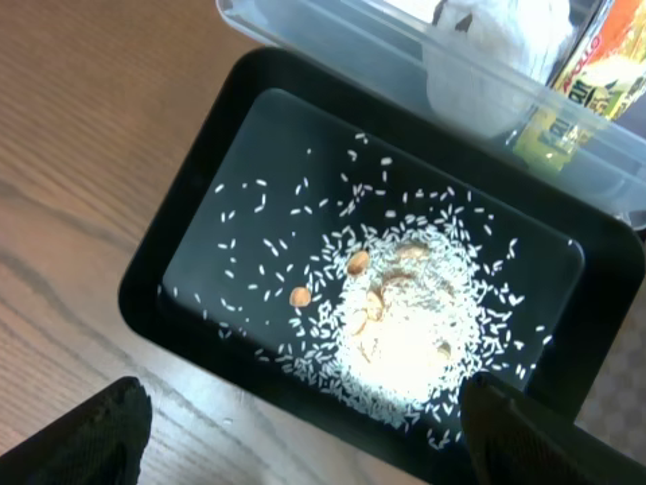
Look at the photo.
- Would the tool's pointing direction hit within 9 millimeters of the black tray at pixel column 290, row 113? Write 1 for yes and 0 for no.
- 0
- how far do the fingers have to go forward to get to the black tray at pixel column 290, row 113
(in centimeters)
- 23.0 centimeters forward.
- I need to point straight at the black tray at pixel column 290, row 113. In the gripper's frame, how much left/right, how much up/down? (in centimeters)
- 0.7 centimeters left and 2.1 centimeters up.
